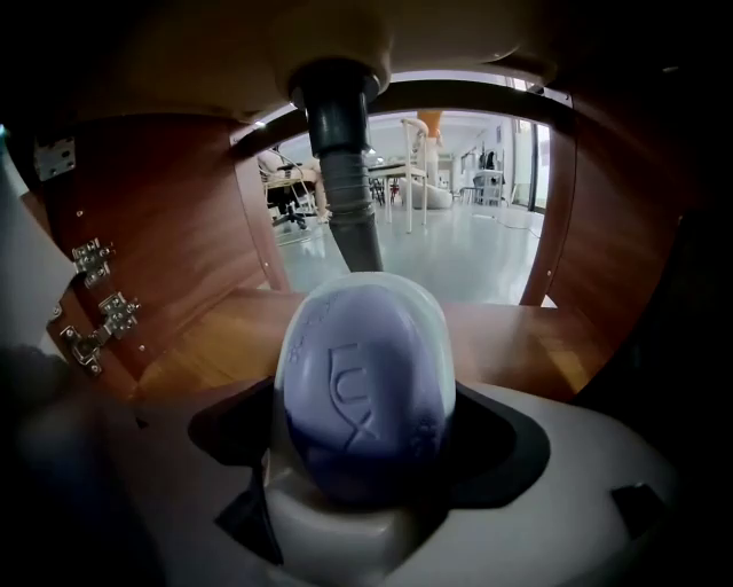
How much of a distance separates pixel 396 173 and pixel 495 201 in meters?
3.764

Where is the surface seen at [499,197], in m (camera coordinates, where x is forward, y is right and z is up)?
(2.987, 3.037, 2.198)

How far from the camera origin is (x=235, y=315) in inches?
8.99

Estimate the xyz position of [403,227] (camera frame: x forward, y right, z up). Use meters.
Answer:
(1.244, 0.302, 0.518)

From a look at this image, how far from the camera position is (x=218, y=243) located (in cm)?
25.4

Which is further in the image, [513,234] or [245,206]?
[513,234]

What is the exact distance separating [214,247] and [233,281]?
74 mm

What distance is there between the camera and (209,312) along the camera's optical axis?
0.799ft

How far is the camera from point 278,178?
1328mm

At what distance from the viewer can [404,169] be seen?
857 mm

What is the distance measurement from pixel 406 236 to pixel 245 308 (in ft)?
3.258

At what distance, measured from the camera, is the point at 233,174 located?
25.0 centimetres

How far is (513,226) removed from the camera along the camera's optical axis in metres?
1.203

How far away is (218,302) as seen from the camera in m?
0.264

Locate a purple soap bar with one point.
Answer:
(364,390)

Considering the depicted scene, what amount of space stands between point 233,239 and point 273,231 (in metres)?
0.112

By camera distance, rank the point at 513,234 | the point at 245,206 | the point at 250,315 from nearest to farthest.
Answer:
the point at 250,315 → the point at 245,206 → the point at 513,234

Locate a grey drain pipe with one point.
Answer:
(344, 161)
